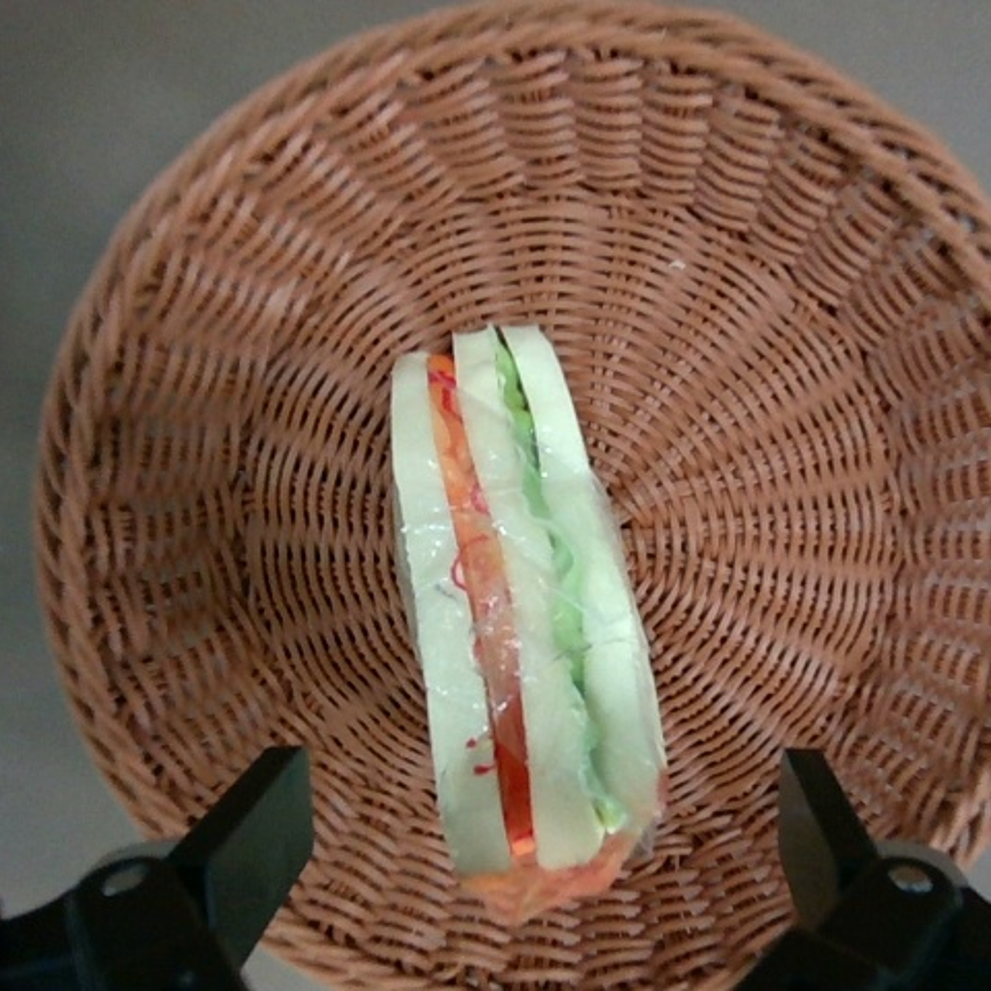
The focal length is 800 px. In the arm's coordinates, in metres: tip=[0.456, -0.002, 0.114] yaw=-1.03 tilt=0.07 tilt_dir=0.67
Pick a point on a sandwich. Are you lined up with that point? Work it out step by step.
Sandwich: pixel (527, 620)
Spot straight below the gripper: (551, 762)
Error right in the image ≈ -0.006 m
Error up in the image ≈ 0.026 m
Image right, in the arm's axes = (cos(yaw), sin(yaw)) = (cos(-1.03), sin(-1.03)) = (0.515, -0.857)
Image up, in the arm's axes = (-sin(yaw), cos(yaw)) = (0.857, 0.515)
Move = error right × image right + error up × image up = -0.006 × (0.515, -0.857) + 0.026 × (0.857, 0.515) = (0.019, 0.019) m
Goal = tip + move = (0.456, -0.002) + (0.019, 0.019) = (0.475, 0.017) m
Length of the move = √(0.019² + 0.019²) = 0.027 m
Lined up (within 0.02 m)? 0.027 ≥ 0.02, so no
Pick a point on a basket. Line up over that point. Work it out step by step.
Basket: pixel (874, 413)
Spot straight below the gripper: (551, 762)
Error right in the image ≈ 0.097 m
Error up in the image ≈ 0.071 m
Image right, in the arm's axes = (cos(yaw), sin(yaw)) = (cos(-1.03), sin(-1.03)) = (0.515, -0.857)
Image up, in the arm's axes = (-sin(yaw), cos(yaw)) = (0.857, 0.515)
Move = error right × image right + error up × image up = 0.097 × (0.515, -0.857) + 0.071 × (0.857, 0.515) = (0.111, -0.047) m
Goal = tip + move = (0.456, -0.002) + (0.111, -0.047) = (0.567, -0.049) m
Length of the move = √(0.111² + (-0.047)²) = 0.121 m
Lined up before the move (within 0.02 m)? 0.121 ≥ 0.02, so no
